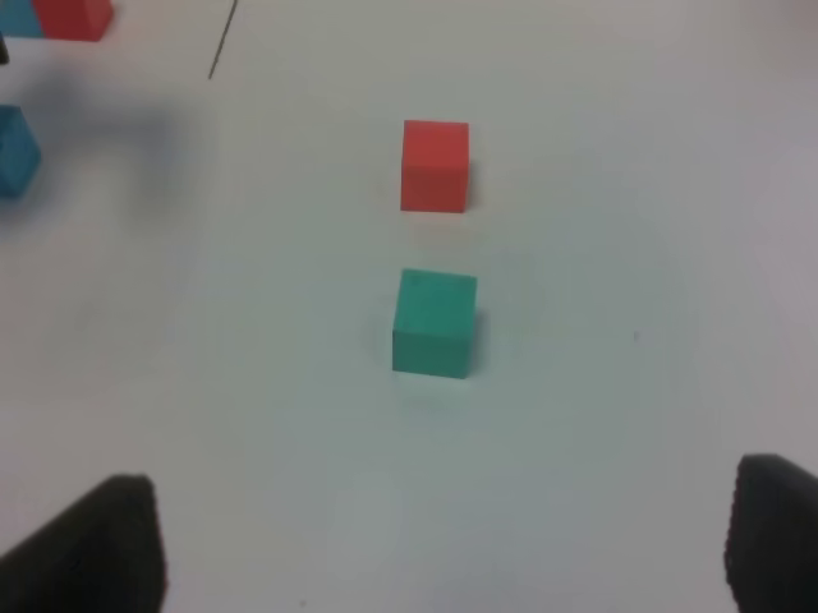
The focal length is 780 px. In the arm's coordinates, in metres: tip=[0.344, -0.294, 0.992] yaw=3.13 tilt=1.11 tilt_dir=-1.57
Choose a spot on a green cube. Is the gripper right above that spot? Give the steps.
Green cube: at (432, 331)
Going straight down, the gripper lands: below the picture
Gap right in the picture ≈ 0.013 m
Gap up in the picture ≈ 0.186 m
Picture right, in the arm's axes = (cos(yaw), sin(yaw)) = (cos(3.13), sin(3.13)) = (-1.000, 0.012)
Picture up, in the arm's axes = (-sin(yaw), cos(yaw)) = (-0.012, -1.000)
Move = gap right × picture right + gap up × picture up = 0.013 × (-1.000, 0.012) + 0.186 × (-0.012, -1.000) = (-0.015, -0.186) m
New position = tip + move = (0.344, -0.294) + (-0.015, -0.186) = (0.329, -0.480) m
Length of the move = √((-0.015)² + (-0.186)²) = 0.187 m
Lined up (within 0.02 m)? 0.187 ≥ 0.02, so no
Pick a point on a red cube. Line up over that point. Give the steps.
Red cube: at (436, 146)
Going straight down, the gripper lands: below the picture
Gap right in the picture ≈ 0.019 m
Gap up in the picture ≈ 0.326 m
Picture right, in the arm's axes = (cos(yaw), sin(yaw)) = (cos(3.13), sin(3.13)) = (-1.000, 0.012)
Picture up, in the arm's axes = (-sin(yaw), cos(yaw)) = (-0.012, -1.000)
Move = gap right × picture right + gap up × picture up = 0.019 × (-1.000, 0.012) + 0.326 × (-0.012, -1.000) = (-0.023, -0.326) m
New position = tip + move = (0.344, -0.294) + (-0.023, -0.326) = (0.321, -0.620) m
Length of the move = √((-0.023)² + (-0.326)²) = 0.327 m
Lined up to begin with (within 0.02 m)? 0.327 ≥ 0.02, so no
